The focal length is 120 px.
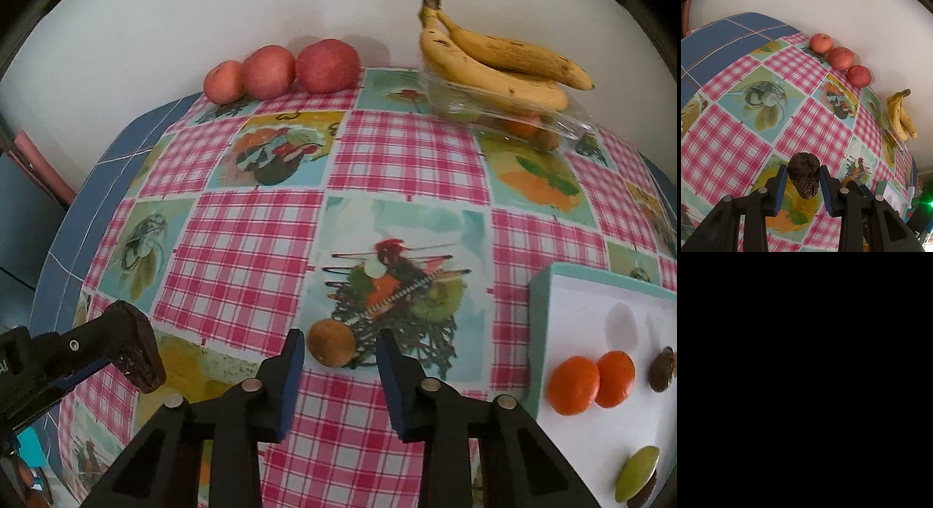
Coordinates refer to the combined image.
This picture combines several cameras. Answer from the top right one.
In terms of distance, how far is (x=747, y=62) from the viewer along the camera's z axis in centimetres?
19.5

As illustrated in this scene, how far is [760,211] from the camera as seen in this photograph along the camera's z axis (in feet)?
0.159

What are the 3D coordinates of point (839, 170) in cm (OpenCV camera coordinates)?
(6.2, 8.2, 20.8)

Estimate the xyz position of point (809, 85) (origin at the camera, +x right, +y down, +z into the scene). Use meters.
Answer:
(0.006, -0.085, 0.240)

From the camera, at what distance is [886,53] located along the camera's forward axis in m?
0.275

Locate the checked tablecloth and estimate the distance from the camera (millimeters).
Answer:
[726, 139], 138 millimeters

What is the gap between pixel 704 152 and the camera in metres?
0.116

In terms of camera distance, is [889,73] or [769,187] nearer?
[769,187]

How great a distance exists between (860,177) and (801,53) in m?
0.332

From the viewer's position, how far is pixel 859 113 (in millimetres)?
292

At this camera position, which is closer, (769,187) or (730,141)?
(769,187)

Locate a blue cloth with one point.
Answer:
[693, 58]

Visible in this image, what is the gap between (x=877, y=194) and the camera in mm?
225

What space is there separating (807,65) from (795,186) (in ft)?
0.840

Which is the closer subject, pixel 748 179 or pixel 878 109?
pixel 748 179

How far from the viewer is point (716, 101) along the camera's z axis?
14.6cm

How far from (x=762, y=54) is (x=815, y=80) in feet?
0.440

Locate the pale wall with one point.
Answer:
[877, 29]

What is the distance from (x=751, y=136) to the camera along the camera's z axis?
15.7cm

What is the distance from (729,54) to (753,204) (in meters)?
0.275
